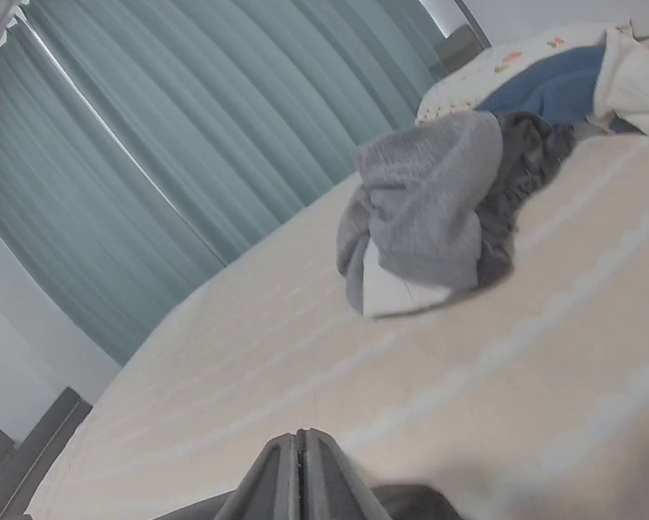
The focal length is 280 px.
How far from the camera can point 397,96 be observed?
4.368ft

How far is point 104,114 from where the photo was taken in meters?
1.295

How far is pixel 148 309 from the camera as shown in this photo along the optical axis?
1.815 metres

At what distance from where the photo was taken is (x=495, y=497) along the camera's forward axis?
99 millimetres

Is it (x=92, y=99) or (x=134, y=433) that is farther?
(x=92, y=99)

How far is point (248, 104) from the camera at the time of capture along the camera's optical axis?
4.419 ft

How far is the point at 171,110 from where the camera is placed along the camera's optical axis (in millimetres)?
1337

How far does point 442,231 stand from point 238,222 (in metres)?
1.486

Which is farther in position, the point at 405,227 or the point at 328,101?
the point at 328,101

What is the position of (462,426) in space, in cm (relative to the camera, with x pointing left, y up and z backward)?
(-8.6, -9.7, -14.3)

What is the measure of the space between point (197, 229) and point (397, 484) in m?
1.688

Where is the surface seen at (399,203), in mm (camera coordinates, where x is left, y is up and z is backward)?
(-67, 50, -249)

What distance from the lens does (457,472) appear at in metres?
0.122

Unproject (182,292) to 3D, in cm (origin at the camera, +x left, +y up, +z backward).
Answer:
(95.8, -20.9, -174.2)

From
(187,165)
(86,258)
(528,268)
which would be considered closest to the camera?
(528,268)

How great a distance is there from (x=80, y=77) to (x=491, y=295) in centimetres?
222.1

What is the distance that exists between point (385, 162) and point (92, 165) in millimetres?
1960

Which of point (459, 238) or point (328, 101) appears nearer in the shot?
point (459, 238)

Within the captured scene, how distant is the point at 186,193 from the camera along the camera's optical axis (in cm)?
150.8

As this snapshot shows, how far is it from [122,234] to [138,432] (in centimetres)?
162.7

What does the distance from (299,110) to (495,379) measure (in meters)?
1.487

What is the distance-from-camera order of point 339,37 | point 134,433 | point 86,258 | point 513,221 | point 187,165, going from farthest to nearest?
1. point 86,258
2. point 187,165
3. point 339,37
4. point 134,433
5. point 513,221

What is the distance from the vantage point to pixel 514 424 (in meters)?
0.125
